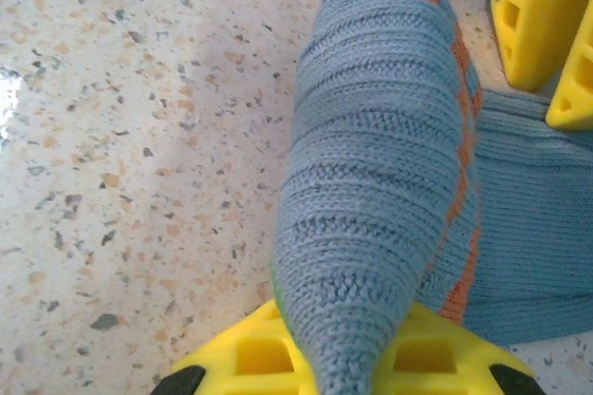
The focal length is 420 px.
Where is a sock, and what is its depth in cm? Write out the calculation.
Pixel: (384, 129)
Edges: (287, 176), (455, 200)
Size in pixels = sqrt((455 - 287)^2 + (200 - 176)^2) = 170 px
Physical size ≈ 3.3 cm
Distance from the camera = focal length * physical size / size in pixels = 420 * 3.3 / 170 = 8.2 cm
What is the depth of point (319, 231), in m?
0.068
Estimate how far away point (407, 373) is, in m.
0.060
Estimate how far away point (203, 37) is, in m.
0.121
